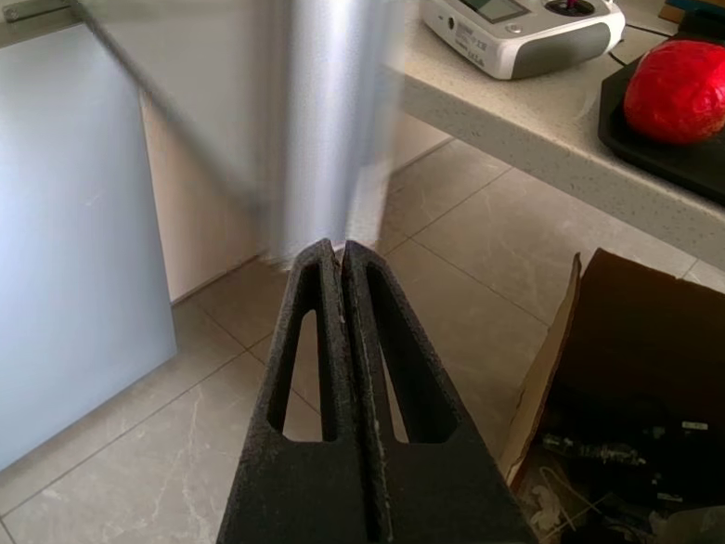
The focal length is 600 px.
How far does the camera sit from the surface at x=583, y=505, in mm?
approximately 1203mm
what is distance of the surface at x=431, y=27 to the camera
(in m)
approximately 0.663m
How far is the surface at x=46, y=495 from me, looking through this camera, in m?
approximately 1.065m
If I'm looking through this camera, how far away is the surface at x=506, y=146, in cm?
approximately 56.9cm
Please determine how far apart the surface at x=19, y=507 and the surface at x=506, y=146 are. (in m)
approximately 1.063m
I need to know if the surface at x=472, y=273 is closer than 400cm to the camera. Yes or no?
yes
